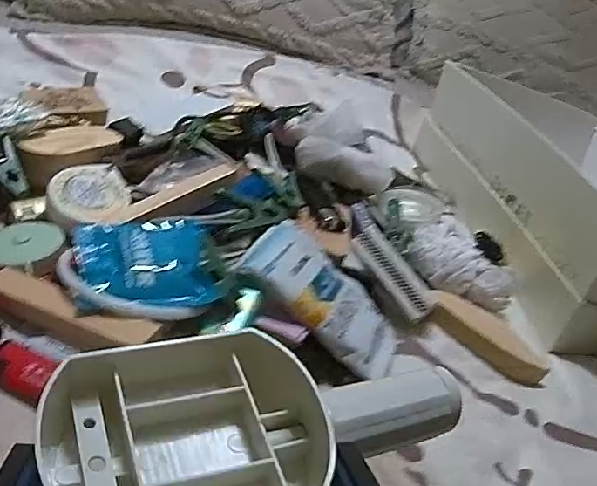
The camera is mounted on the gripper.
What's the camera's distance to the spot at (334, 457)? approx. 0.104 metres
I want to know how far the spot at (415, 258) is from the spot at (257, 178). approx. 0.122 metres
Depth of the spot at (553, 445) from the viewer? approx. 0.277 metres
I want to know how far the spot at (415, 258) is from the camera. approx. 0.371 metres
How far off is the spot at (108, 252) from whoever took this picture? approx. 0.253 metres
Would the spot at (569, 183) be farther from the viewpoint than the spot at (89, 424)? Answer yes or no. yes
What's the distance to the spot at (257, 178) from the camera position? approx. 0.368 metres
